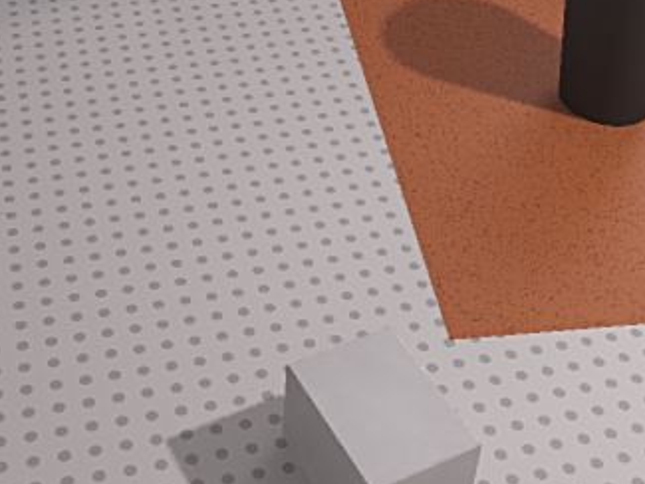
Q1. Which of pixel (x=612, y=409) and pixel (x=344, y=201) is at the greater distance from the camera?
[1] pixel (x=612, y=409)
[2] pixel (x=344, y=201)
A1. [2] pixel (x=344, y=201)

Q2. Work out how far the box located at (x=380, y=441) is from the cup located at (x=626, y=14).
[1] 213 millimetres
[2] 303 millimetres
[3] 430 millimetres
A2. [2] 303 millimetres

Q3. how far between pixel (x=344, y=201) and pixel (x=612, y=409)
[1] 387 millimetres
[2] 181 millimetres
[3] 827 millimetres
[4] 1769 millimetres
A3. [2] 181 millimetres

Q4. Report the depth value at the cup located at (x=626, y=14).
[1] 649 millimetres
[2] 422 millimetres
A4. [1] 649 millimetres

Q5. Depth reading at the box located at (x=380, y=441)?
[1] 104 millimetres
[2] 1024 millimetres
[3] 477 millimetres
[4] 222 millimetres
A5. [3] 477 millimetres

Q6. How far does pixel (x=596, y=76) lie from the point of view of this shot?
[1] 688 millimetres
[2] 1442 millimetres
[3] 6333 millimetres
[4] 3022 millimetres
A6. [1] 688 millimetres

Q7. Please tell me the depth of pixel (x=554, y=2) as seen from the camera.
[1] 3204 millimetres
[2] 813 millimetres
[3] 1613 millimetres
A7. [2] 813 millimetres

